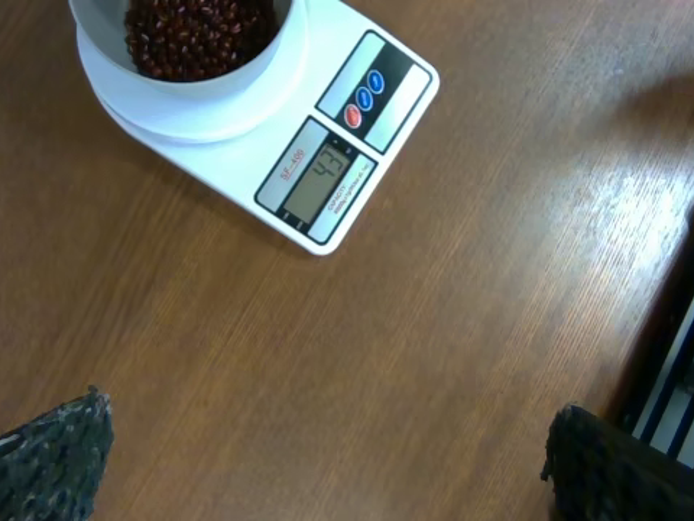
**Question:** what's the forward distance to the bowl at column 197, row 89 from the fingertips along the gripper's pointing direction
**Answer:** 0.190 m

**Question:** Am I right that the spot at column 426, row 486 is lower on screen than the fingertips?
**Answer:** Yes

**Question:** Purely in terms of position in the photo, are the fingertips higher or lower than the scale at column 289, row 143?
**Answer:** Lower

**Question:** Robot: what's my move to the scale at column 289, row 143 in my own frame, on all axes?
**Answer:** Left by 0.031 m, up by 0.006 m, forward by 0.237 m

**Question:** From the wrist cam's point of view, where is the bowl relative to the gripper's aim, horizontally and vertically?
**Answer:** Left by 0.073 m, up by 0.045 m

